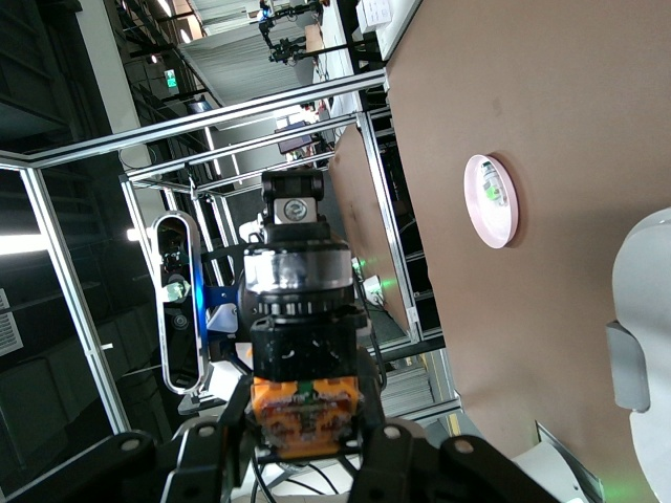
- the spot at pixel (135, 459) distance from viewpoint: 10.3 cm
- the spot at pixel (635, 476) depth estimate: 57.5 cm
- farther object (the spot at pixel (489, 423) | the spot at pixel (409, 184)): the spot at pixel (409, 184)
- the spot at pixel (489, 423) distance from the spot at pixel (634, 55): 105.6 cm
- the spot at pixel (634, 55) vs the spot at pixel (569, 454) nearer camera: the spot at pixel (634, 55)
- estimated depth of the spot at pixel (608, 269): 51.8 cm
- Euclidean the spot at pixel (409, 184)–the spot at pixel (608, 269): 89.1 cm
